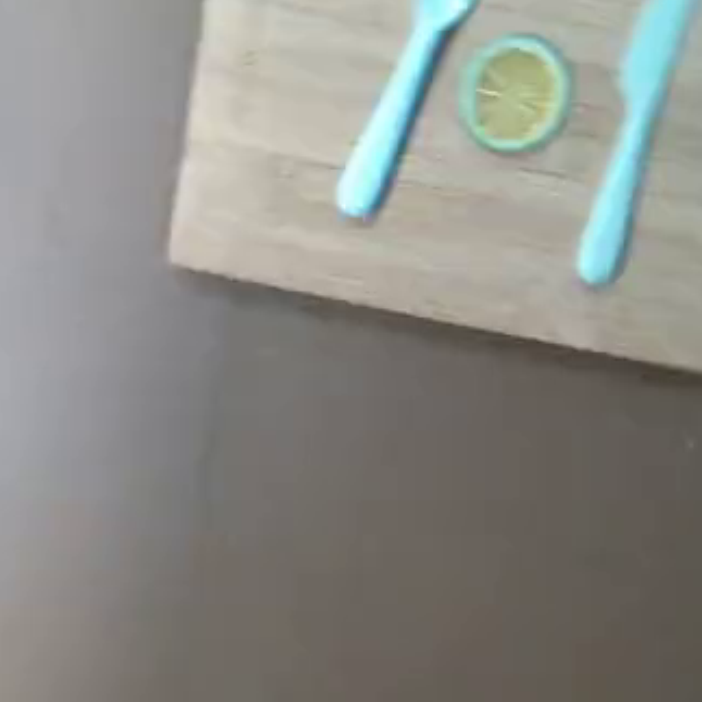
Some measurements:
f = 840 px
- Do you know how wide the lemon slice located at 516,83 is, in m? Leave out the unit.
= 0.058
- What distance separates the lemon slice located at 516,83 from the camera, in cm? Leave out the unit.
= 45.1
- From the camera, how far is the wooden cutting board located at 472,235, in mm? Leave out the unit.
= 476
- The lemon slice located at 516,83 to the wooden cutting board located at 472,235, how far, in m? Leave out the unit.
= 0.082
